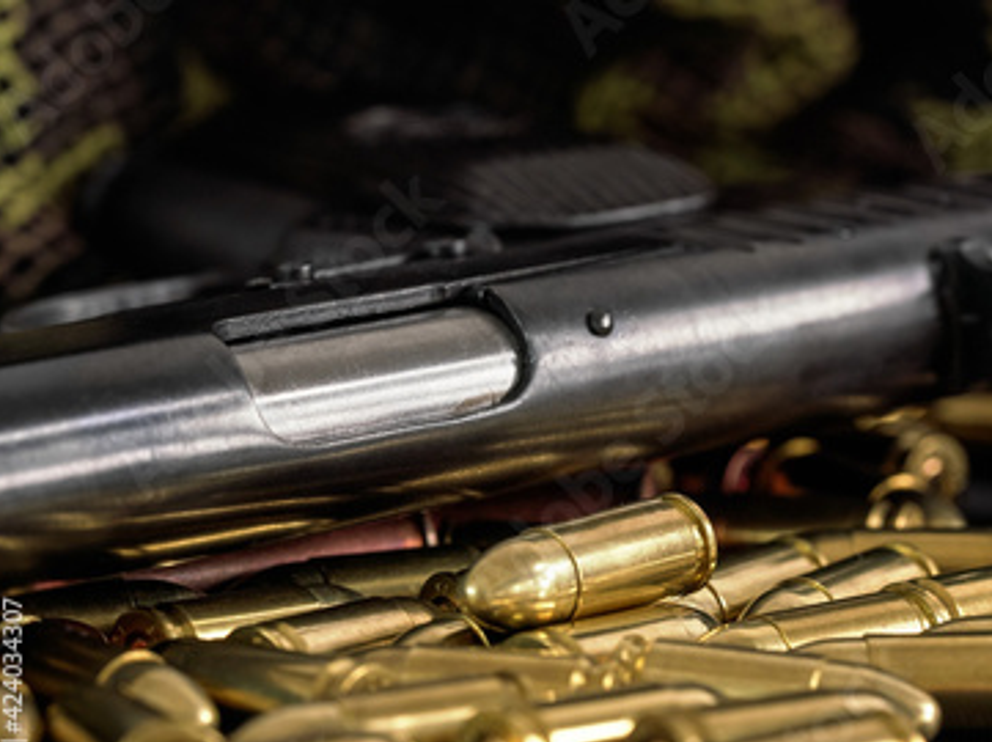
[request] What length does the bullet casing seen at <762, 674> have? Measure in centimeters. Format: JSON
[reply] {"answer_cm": 2.9}
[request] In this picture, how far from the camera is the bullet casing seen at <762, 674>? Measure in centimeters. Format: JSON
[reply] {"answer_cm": 26.3}
